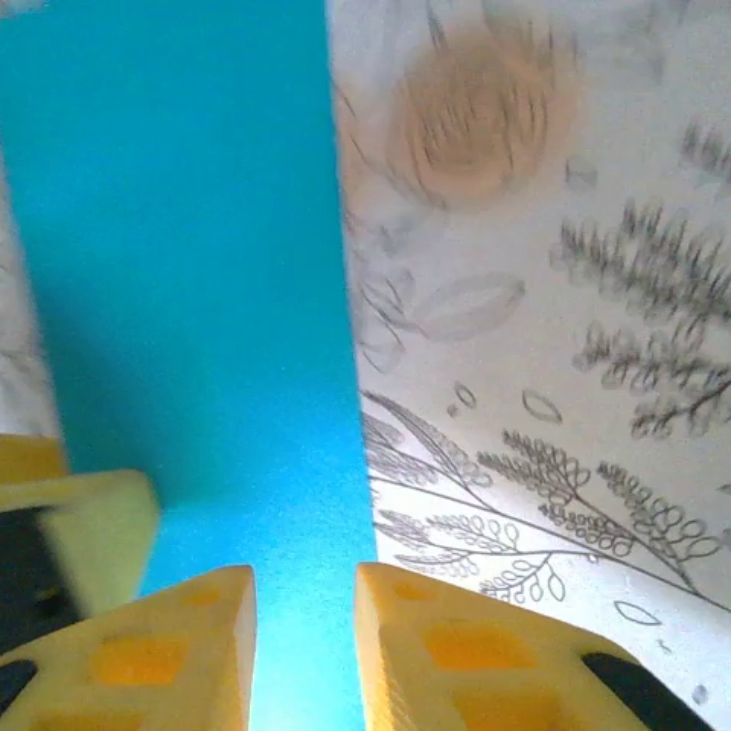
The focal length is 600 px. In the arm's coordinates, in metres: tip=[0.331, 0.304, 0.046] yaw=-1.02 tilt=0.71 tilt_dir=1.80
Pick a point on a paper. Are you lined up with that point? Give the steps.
Paper: pixel (562, 166)
Where the gripper would land if lowered vertically: (412, 510)
Gap right in the picture ≈ 0.024 m
Gap up in the picture ≈ 0.064 m
Picture right, in the arm's axes = (cos(yaw), sin(yaw)) = (cos(-1.02), sin(-1.02)) = (0.523, -0.852)
Picture up, in the arm's axes = (-sin(yaw), cos(yaw)) = (0.852, 0.523)
Move = gap right × picture right + gap up × picture up = 0.024 × (0.523, -0.852) + 0.064 × (0.852, 0.523) = (0.067, 0.013) m
New position = tip + move = (0.331, 0.304) + (0.067, 0.013) = (0.398, 0.317) m
Length of the move = √(0.067² + 0.013²) = 0.068 m
Lined up (within 0.02 m)? 0.068 ≥ 0.02, so no
